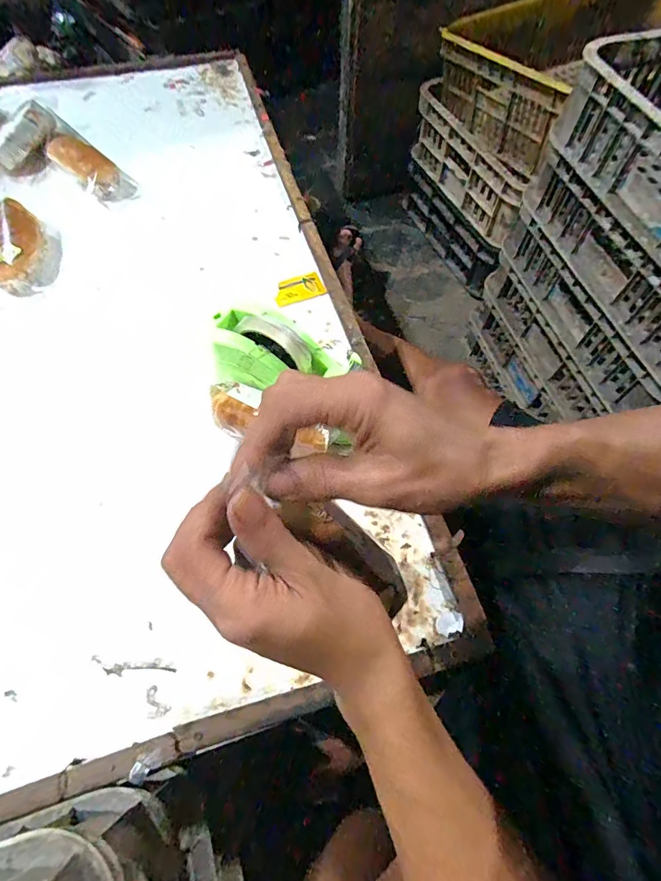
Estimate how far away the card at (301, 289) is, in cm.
61.0
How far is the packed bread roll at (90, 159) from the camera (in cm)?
69.1
